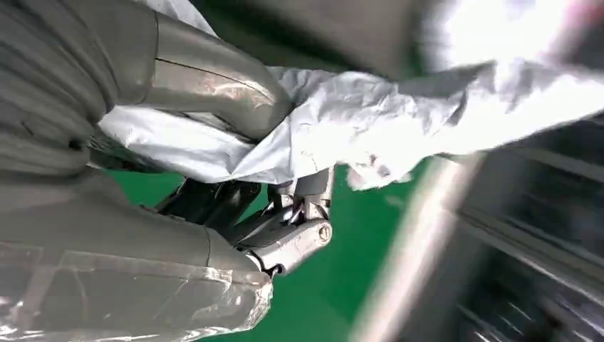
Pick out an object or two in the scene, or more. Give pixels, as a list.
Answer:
- grey parcel [370, 128]

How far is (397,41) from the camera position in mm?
331
